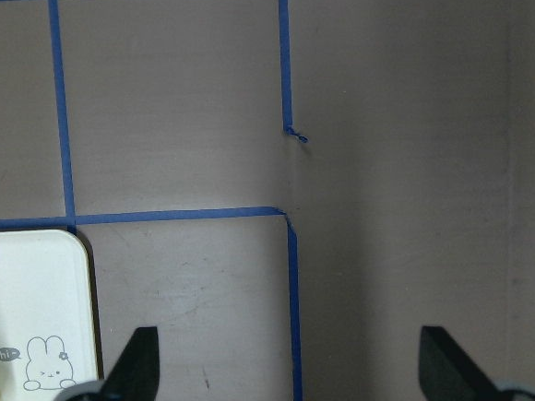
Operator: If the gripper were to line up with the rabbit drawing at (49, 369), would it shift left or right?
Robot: left
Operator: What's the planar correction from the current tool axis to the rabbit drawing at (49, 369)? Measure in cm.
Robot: left 25.0 centimetres / down 18.8 centimetres
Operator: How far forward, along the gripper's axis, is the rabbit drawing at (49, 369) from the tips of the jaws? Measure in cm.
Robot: 29.7 centimetres
